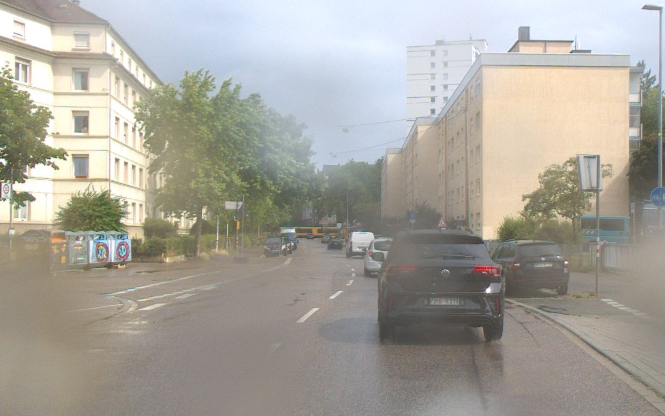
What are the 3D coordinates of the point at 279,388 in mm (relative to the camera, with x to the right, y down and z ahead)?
(-506, 1671, 8081)

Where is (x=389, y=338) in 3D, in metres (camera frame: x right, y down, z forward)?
(0.75, 1.65, 10.94)

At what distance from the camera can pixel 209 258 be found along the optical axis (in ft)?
168

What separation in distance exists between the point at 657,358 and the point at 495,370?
195cm

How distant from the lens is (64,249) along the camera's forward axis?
115ft

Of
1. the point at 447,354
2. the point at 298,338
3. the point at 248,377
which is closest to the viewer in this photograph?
the point at 248,377

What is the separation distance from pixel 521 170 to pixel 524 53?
30.5 ft

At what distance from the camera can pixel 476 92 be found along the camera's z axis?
7229 cm

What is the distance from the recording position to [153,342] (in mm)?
11775

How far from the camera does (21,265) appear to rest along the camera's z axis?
115 ft

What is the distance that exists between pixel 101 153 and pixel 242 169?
15415 mm

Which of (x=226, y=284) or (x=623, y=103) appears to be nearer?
(x=226, y=284)

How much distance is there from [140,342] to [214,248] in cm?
5067

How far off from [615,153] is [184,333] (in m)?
61.1

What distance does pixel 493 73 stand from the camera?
224 feet

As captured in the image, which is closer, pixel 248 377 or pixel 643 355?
pixel 248 377

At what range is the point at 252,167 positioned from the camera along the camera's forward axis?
5069 cm

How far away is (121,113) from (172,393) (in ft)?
201

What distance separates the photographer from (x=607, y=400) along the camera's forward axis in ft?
23.4

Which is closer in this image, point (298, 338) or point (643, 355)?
point (643, 355)

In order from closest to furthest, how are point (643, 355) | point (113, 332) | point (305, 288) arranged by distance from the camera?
point (643, 355), point (113, 332), point (305, 288)

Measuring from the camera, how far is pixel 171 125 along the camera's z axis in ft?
159

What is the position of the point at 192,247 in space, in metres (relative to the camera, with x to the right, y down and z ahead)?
(-8.87, 2.44, 53.71)
